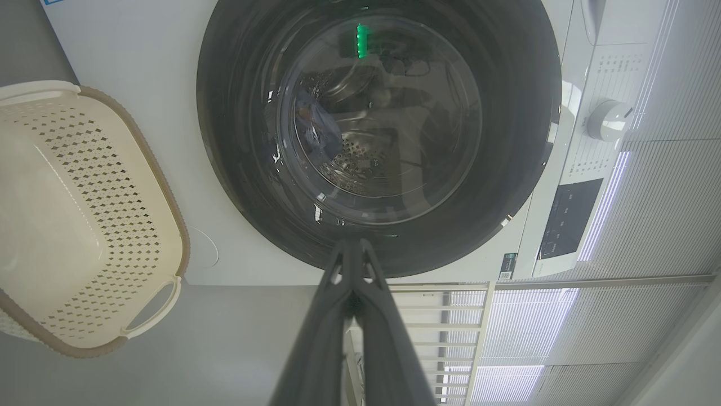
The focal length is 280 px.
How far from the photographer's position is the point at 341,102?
1.363 ft

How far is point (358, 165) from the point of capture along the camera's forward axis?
1.514 ft

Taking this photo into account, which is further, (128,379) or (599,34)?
(128,379)

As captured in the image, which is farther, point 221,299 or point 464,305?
point 464,305

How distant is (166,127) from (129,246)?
0.21 m

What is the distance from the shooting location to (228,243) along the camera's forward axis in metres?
0.54

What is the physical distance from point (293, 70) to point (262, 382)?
1.01 m

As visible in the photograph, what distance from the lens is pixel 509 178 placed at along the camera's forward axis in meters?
0.39

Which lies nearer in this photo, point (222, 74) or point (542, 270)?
point (222, 74)

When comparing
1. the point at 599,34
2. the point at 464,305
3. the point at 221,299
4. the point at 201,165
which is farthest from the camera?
the point at 464,305

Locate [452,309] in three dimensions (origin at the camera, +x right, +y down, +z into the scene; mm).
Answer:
(591, 605, 1778)

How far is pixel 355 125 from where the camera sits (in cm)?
43.2

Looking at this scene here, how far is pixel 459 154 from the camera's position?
0.42 meters

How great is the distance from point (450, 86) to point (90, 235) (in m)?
0.61

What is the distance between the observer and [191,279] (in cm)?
59.5

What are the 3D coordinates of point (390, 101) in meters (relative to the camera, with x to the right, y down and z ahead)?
(0.043, -0.173, 0.408)

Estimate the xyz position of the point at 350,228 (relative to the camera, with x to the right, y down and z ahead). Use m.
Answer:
(-0.019, 0.020, 0.483)

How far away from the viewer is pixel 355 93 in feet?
1.34

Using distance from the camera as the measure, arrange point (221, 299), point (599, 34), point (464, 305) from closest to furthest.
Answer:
point (599, 34) < point (221, 299) < point (464, 305)

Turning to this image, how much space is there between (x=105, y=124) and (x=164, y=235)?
0.603ft

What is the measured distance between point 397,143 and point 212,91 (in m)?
0.27

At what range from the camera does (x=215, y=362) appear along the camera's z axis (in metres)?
0.72

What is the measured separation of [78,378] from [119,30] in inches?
20.20
